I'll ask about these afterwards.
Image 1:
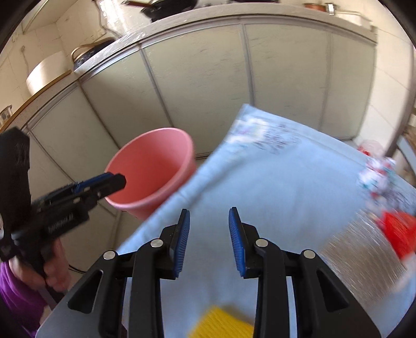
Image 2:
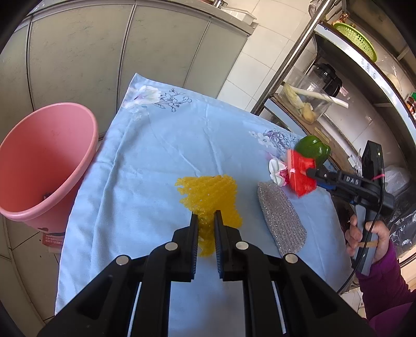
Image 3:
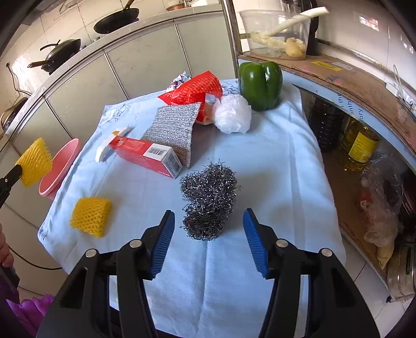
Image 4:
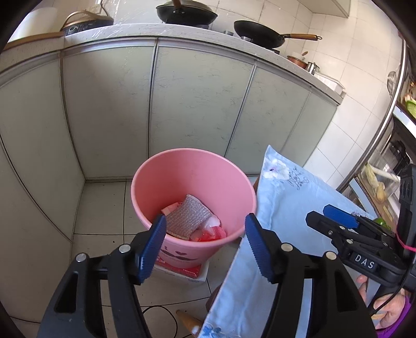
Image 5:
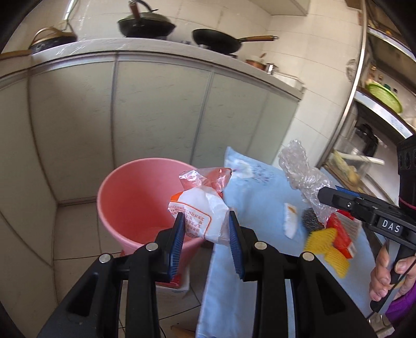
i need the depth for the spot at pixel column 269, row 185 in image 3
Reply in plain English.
The camera is 16.7 cm from the spot at pixel column 269, row 185 in image 3.

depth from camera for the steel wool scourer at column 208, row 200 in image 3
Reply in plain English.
Approximately 12.6 cm.

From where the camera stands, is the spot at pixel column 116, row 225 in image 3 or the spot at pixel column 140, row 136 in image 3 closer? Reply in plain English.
Going with the spot at pixel column 116, row 225 in image 3.

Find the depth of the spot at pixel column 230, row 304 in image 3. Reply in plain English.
The depth is 10.2 cm.

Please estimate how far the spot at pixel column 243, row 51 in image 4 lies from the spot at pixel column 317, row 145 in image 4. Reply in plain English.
It's about 92.3 cm.

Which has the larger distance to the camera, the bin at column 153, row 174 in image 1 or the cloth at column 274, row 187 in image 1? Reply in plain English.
The bin sits farther back.

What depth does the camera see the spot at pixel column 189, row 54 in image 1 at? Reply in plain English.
Maybe 49.6 cm.

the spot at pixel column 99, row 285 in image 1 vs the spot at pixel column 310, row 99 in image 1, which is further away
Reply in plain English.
The more distant is the spot at pixel column 310, row 99 in image 1.

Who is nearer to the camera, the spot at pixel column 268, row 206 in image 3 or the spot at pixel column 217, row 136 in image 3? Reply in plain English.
The spot at pixel column 268, row 206 in image 3 is the nearer one.

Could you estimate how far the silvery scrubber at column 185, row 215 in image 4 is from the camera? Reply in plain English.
About 38.1 cm from the camera.

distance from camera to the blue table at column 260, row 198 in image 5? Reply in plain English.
About 33.7 cm.

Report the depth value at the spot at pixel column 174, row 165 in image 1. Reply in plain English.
I'd say 45.3 cm.

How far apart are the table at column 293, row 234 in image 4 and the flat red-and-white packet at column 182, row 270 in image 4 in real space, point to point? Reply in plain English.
Roughly 29.0 cm in a straight line.

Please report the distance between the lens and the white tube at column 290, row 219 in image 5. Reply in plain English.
27.7 cm.

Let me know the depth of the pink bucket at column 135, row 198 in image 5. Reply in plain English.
Its depth is about 35.4 cm.

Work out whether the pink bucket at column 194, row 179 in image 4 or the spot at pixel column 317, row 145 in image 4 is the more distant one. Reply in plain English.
The spot at pixel column 317, row 145 in image 4, I'd say.

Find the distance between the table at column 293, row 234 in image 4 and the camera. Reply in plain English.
It's roughly 25.4 cm from the lens.

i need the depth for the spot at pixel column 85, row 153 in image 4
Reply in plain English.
Roughly 59.0 cm from the viewpoint.

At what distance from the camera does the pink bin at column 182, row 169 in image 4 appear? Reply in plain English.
Depth: 37.2 cm.

